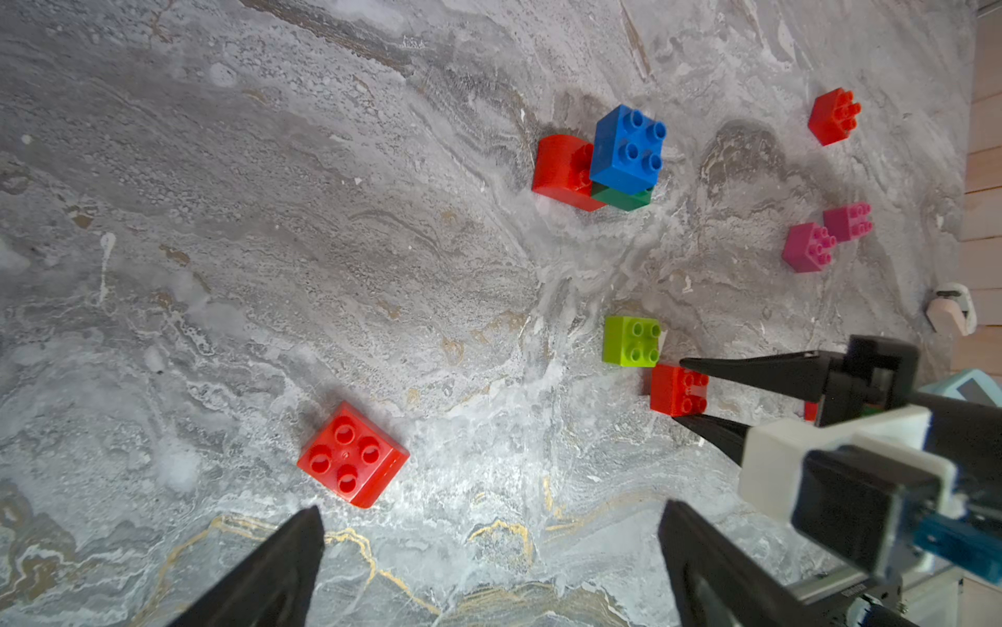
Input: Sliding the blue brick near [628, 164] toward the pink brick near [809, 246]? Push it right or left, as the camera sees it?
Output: right
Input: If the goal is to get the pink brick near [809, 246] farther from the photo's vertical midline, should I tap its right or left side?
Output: left
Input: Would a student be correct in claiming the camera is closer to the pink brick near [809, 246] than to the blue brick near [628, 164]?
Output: no
